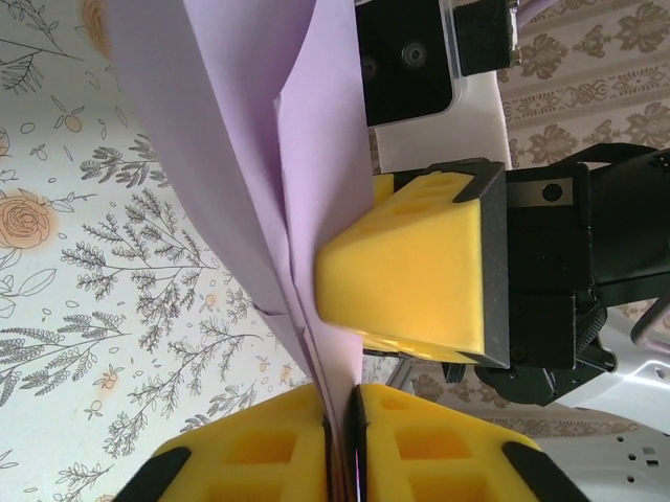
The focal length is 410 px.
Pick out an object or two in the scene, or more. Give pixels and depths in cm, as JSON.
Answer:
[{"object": "paper", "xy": [242, 158], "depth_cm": 6.9}]

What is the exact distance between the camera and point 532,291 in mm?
134

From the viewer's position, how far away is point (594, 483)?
1.213ft

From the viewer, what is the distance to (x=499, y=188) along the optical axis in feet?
0.35

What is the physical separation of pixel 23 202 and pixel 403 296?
211mm

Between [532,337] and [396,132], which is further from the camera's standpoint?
[396,132]

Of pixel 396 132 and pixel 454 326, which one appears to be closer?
pixel 454 326

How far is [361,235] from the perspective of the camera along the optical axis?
8.2cm

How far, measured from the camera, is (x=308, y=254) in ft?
0.26

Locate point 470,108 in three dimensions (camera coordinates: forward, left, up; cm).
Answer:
(15.3, -5.0, 5.4)

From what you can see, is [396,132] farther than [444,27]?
Yes

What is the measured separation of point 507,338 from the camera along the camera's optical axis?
10.5 centimetres

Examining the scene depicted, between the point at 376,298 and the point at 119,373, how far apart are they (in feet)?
0.71

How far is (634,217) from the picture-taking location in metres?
0.17

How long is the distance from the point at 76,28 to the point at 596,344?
1.202 ft

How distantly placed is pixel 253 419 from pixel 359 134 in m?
0.07

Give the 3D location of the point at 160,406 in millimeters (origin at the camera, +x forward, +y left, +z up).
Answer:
(262, 115, -100)

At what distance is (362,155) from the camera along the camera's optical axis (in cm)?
9.8
